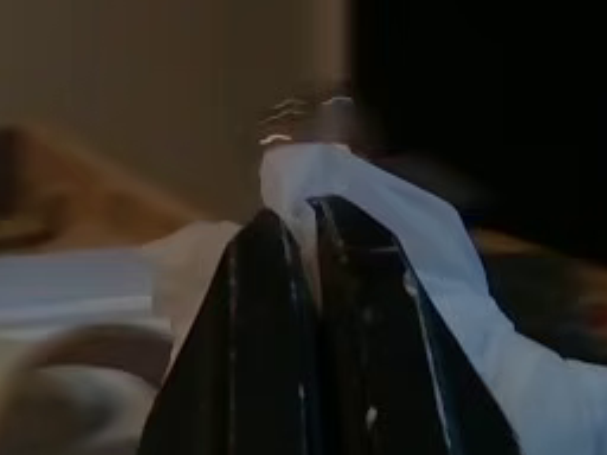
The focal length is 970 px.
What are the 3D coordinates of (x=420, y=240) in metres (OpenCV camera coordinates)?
(0.014, 0.001, 0.119)

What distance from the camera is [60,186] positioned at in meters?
0.433

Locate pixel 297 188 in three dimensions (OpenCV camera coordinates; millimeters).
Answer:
(-1, -5, 115)

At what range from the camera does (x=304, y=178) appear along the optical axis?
0.383ft

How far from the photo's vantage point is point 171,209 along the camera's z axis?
15.31 inches

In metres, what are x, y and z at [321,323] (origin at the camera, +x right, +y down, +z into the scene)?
(0.001, 0.008, 0.088)

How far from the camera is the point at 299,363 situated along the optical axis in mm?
81

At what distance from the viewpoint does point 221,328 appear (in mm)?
85

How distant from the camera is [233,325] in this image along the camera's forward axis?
84 mm

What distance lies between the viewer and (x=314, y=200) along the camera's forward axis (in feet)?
0.349

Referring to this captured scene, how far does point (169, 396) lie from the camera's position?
81mm

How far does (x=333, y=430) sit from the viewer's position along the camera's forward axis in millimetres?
78

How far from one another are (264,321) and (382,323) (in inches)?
0.40
